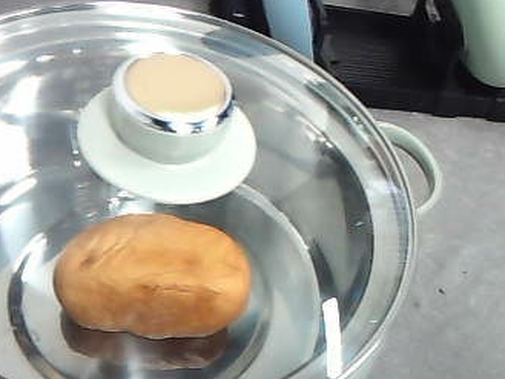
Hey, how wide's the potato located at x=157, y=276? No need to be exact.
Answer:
~6cm
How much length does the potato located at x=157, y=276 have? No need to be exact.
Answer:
~9cm
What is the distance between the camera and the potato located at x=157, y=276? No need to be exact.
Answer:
~33cm
